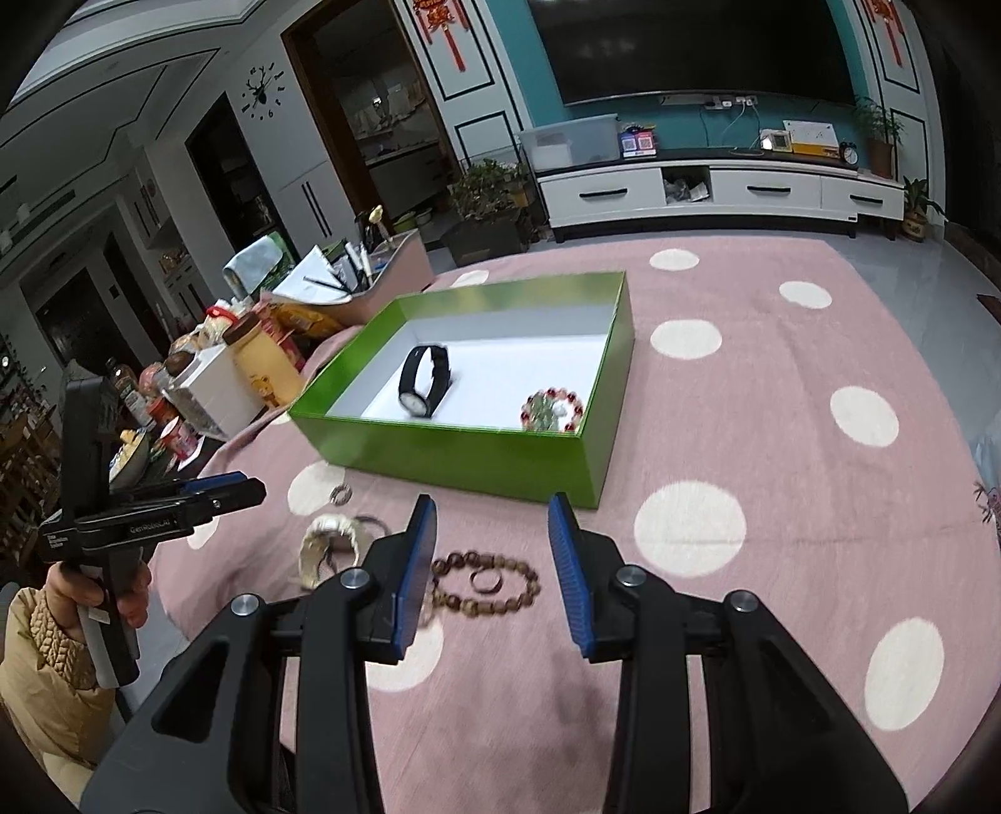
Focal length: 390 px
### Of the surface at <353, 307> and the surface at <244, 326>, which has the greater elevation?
The surface at <244, 326>

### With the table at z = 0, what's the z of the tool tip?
11.4 centimetres

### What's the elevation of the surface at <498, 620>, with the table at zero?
0.0 centimetres

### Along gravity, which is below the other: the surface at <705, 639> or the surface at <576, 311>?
The surface at <576, 311>

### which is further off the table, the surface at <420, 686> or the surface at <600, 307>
The surface at <600, 307>

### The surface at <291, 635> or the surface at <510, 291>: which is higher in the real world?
The surface at <291, 635>

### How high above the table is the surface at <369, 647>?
15.4 centimetres

